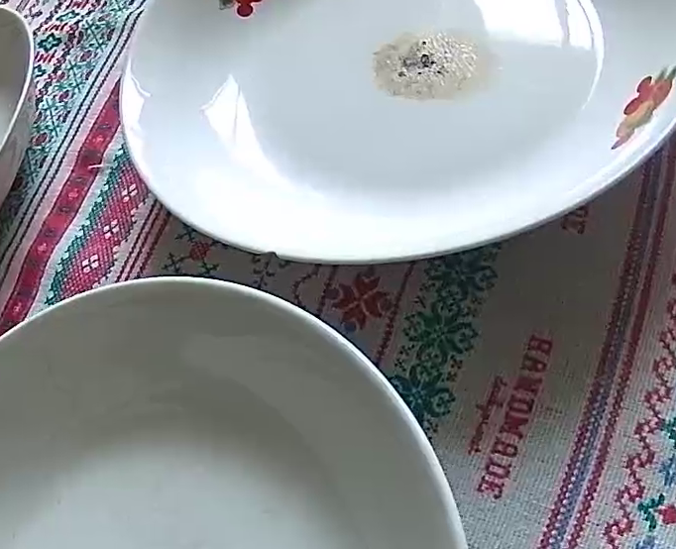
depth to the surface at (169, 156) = 8.4 in
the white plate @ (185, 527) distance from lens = 6.2 in
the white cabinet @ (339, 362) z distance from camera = no white cabinet in view
